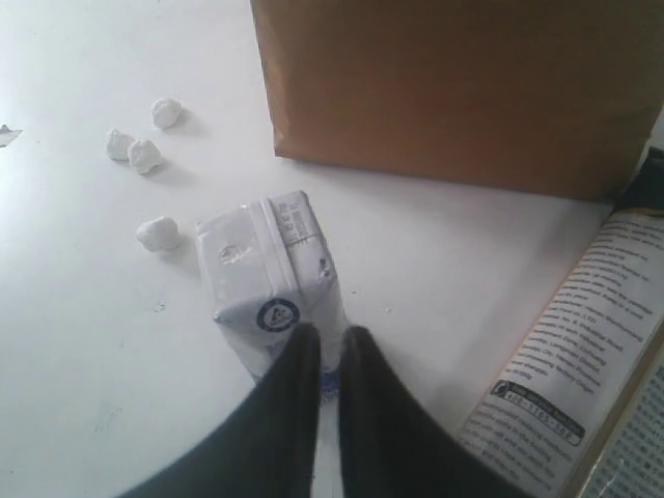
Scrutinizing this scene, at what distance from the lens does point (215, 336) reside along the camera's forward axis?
27.0 cm

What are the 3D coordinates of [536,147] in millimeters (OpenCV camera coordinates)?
(103, -40, 258)

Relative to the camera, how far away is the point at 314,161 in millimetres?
326

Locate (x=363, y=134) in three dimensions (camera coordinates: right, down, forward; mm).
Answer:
(18, -52, 288)

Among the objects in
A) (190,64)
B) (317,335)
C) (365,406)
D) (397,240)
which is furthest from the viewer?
(190,64)

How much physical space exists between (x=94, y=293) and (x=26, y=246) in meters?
0.070

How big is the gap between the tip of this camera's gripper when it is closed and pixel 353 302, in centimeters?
15.3

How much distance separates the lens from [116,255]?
31.4 centimetres

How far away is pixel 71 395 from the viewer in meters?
0.262

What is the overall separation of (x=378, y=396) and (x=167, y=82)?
0.387 m

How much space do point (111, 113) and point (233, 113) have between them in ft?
0.333

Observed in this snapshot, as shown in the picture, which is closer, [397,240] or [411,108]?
[411,108]

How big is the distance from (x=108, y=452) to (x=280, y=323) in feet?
0.442

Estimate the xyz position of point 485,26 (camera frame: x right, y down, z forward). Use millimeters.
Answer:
(63, -82, 211)

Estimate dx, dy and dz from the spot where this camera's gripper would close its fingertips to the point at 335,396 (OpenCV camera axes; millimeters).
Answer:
(1, 3, -15)

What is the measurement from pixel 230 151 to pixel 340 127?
0.330 feet

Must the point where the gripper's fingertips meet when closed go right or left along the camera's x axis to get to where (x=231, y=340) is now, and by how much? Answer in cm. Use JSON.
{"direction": "left", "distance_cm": 3.4}

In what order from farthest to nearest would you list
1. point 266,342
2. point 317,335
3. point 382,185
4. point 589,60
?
point 382,185 > point 589,60 > point 266,342 > point 317,335

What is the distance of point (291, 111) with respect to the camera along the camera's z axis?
0.293 metres

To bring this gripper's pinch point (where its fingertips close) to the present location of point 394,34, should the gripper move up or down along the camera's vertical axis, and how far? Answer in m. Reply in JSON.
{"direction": "up", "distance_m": 0.117}

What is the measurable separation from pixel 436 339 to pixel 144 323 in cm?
15.7

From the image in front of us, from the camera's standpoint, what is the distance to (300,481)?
6.5 centimetres

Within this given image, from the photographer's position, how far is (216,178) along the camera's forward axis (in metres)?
0.342

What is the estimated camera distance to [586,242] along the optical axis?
10.73 inches

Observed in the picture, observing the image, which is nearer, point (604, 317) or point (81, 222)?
point (604, 317)

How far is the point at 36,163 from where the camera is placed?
0.378 m
